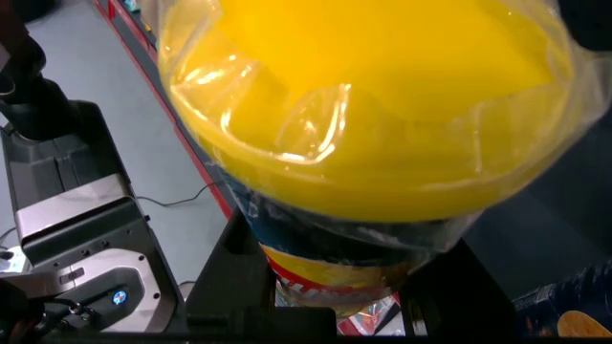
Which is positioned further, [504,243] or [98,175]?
[98,175]

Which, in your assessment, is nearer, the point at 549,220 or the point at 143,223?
the point at 549,220

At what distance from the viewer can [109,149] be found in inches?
20.77

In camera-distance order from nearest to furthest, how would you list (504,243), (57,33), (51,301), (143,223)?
(504,243), (51,301), (143,223), (57,33)

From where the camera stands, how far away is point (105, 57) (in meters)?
1.84

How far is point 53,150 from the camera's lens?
502 mm

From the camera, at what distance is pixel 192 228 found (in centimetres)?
128.1

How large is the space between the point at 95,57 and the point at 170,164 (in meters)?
0.98

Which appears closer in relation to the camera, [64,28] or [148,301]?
[148,301]

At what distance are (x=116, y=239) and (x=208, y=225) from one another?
839 mm

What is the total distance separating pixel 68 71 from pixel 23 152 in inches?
66.37

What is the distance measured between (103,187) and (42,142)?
0.440 ft

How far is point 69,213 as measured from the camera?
449mm

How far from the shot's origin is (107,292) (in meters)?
0.41

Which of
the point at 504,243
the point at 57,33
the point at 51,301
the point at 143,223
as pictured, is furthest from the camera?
the point at 57,33

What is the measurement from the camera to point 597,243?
0.27m

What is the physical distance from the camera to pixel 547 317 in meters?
0.19

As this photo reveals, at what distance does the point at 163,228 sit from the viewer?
1288 millimetres

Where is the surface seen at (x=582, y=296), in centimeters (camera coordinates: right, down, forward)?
(15.5, 6.8, 17.5)

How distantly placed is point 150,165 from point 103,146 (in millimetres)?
980

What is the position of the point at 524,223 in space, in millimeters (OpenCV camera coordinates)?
(199, 45, 284)

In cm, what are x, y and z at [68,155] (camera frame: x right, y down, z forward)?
(-37.6, -2.9, 50.5)

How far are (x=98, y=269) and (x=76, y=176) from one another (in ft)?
0.52
